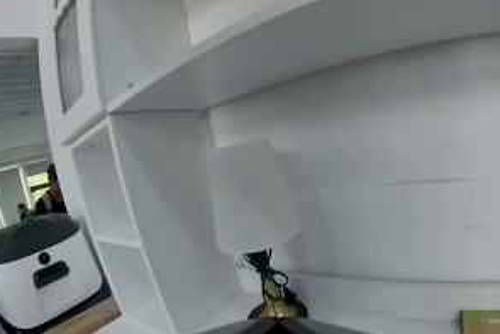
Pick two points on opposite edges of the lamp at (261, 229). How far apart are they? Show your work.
Real span ≈ 14.1 cm
Edges: (215, 234), (299, 225)
Span in pixels = √((299 − 215)² + (234 − 225)²) = 84 px
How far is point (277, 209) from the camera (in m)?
0.404
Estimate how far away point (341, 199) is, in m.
0.491
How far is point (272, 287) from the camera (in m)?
0.486
